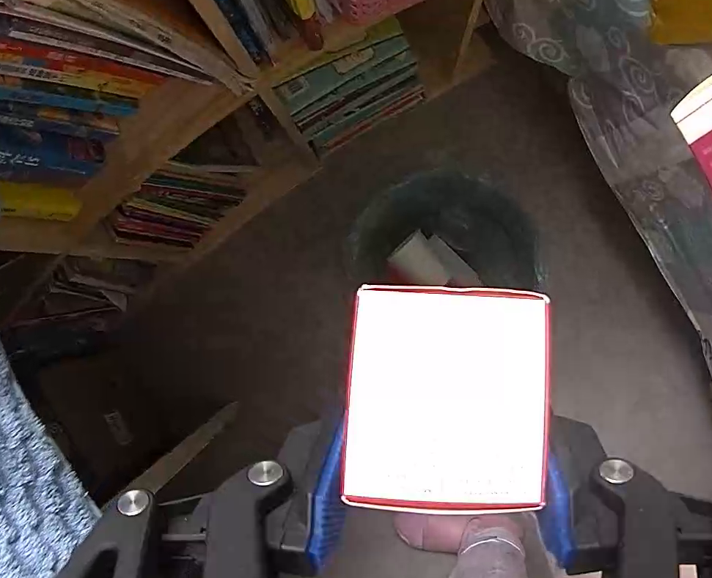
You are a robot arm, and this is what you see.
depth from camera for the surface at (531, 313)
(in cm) 8.6 centimetres
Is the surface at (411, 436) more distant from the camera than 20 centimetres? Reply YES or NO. NO
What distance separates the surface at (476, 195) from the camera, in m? 0.524 metres
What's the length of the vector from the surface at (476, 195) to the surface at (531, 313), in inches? 18.3 inches
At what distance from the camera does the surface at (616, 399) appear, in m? 0.681 metres
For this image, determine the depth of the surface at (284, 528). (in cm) 7.2 centimetres
